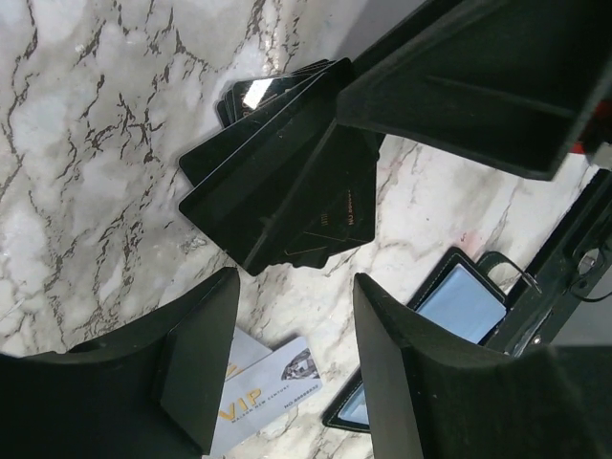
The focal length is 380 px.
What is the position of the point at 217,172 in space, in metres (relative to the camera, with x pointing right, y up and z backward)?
(-0.037, 0.025, -0.153)

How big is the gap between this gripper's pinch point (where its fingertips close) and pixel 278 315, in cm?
6.7

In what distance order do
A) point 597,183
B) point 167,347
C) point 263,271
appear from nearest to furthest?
1. point 167,347
2. point 263,271
3. point 597,183

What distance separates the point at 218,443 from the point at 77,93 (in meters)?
0.199

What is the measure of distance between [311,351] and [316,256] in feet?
0.231

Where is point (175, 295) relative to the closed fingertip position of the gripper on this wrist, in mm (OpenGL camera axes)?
(-56, -10, -24)

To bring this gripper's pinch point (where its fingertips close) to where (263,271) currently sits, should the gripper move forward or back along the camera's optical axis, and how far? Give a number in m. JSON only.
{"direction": "forward", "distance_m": 0.043}

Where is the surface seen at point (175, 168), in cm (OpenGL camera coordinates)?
(-5.4, 2.6, -15.0)

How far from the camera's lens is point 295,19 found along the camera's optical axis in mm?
149

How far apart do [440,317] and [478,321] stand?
48mm

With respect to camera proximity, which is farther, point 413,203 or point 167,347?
point 413,203

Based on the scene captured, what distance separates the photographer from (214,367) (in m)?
0.110

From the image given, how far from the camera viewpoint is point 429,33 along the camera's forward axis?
4.66 inches

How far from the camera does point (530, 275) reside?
33.5 cm

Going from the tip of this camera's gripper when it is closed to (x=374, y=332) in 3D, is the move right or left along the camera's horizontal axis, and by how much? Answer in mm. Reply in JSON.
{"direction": "right", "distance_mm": 23}

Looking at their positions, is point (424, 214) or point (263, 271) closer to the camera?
point (263, 271)

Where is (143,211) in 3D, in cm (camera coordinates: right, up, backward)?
(-6.7, 0.9, -15.1)

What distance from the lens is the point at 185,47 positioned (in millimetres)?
134

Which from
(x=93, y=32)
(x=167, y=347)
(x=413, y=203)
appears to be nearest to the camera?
(x=167, y=347)

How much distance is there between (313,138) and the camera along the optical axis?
0.166 meters

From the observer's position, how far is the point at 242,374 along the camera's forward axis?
208 millimetres

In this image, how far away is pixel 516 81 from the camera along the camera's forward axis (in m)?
0.117

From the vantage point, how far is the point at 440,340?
3.11 inches

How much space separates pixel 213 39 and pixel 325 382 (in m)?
0.215

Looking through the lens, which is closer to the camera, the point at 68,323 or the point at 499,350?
the point at 68,323

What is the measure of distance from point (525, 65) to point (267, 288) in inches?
5.74

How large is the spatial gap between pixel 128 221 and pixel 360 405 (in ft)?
0.689
